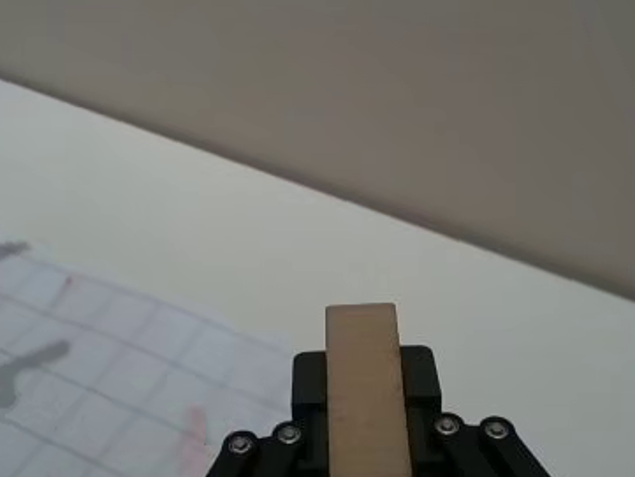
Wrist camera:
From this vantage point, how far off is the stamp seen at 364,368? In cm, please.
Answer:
Its depth is about 15.6 cm.
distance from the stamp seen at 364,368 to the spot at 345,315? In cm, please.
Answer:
Roughly 1.4 cm.
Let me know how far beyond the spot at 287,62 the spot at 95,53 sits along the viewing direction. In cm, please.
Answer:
Depth difference is 6.9 cm.
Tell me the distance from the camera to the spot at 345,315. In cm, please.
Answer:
It's 16.4 cm away.
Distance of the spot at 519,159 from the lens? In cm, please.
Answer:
I'd estimate 36.4 cm.
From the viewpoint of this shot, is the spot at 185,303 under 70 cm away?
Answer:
yes
